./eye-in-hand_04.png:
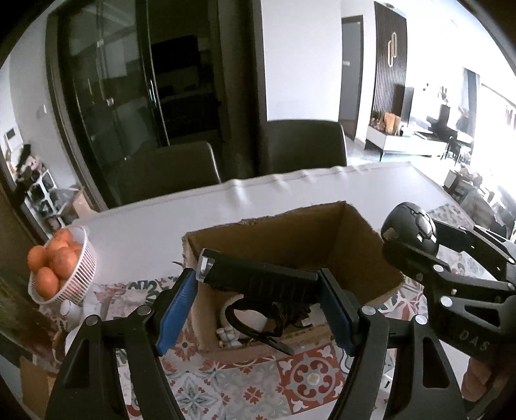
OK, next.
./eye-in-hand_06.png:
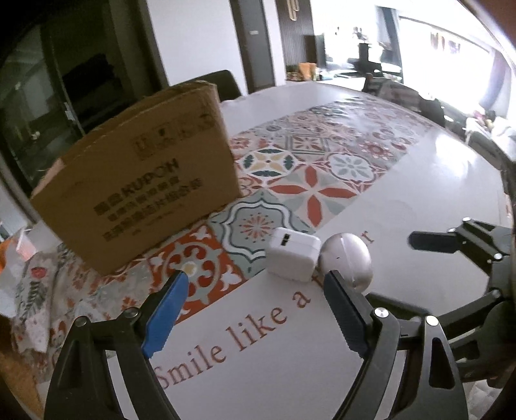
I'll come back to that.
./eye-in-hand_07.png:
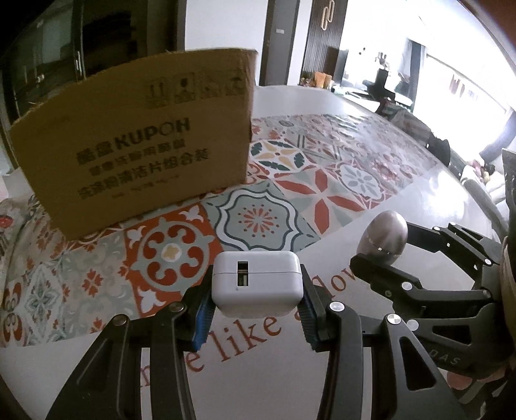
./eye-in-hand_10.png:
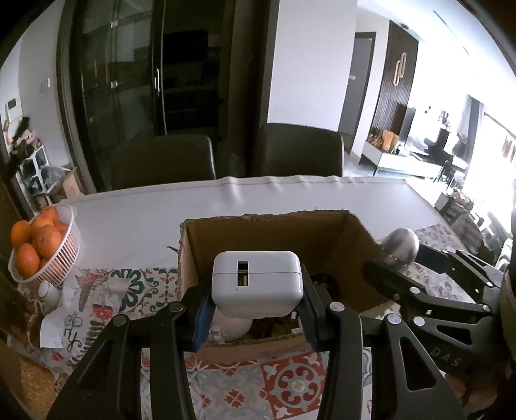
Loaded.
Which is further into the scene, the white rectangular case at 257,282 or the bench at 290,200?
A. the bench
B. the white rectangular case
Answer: A
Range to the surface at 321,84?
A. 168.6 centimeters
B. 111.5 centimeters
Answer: B
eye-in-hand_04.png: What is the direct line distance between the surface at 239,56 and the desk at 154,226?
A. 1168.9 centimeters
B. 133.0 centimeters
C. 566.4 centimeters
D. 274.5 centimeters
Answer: B
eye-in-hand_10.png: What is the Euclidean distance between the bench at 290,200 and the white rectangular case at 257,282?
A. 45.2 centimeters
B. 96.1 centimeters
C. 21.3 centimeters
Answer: A
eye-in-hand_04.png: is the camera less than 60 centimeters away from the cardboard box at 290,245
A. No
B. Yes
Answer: B
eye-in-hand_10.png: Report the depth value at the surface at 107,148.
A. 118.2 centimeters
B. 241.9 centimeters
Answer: A
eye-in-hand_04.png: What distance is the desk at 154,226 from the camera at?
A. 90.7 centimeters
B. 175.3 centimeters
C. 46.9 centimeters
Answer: C
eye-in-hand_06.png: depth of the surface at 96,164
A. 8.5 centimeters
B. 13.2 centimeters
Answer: B
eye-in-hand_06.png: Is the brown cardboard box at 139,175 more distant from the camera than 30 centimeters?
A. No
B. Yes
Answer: A
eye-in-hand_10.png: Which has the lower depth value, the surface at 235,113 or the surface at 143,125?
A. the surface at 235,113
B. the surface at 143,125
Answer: B
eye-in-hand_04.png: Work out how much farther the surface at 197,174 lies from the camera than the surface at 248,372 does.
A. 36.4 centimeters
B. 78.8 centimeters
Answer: A
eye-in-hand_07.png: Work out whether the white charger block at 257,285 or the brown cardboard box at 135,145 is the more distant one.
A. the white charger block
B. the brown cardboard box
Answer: B
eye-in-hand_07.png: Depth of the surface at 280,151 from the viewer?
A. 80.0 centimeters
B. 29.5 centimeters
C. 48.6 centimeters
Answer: B
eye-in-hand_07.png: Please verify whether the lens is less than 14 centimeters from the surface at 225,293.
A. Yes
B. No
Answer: A
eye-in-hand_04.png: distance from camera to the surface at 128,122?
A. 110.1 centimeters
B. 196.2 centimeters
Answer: A
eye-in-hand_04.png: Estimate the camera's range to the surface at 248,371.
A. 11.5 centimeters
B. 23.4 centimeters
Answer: B
